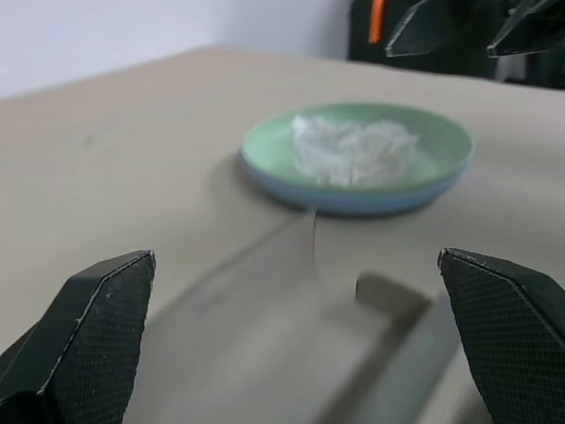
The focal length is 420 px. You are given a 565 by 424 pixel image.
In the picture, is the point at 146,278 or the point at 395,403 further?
the point at 395,403

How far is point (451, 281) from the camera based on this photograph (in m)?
0.096

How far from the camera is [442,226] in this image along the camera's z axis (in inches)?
12.10

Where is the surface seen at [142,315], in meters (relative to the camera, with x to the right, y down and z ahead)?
(-0.031, 0.023, 0.090)

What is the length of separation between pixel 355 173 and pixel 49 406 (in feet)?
0.974

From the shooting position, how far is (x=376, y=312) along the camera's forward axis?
0.233m

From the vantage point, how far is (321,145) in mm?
333

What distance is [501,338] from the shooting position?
7.6 centimetres

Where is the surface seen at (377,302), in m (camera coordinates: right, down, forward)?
(0.052, 0.050, 0.231)

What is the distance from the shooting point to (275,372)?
20.0 centimetres

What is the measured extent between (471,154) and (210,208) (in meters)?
0.207

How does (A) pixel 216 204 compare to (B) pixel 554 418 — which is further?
(A) pixel 216 204

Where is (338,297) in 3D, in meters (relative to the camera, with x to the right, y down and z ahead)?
(0.033, 0.050, 0.244)

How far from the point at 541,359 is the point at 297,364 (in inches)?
5.95

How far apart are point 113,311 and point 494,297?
7.1 centimetres

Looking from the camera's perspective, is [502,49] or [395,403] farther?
[502,49]

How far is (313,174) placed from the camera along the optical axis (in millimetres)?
331

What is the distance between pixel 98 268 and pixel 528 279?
8.0 centimetres

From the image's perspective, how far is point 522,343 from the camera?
7.0 centimetres

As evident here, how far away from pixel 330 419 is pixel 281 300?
77mm

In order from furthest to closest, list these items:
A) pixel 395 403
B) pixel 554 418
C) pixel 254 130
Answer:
pixel 254 130 > pixel 395 403 > pixel 554 418

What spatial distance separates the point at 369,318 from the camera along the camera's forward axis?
0.230m

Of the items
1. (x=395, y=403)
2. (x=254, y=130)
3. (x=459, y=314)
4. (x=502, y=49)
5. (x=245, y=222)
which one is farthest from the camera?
(x=254, y=130)
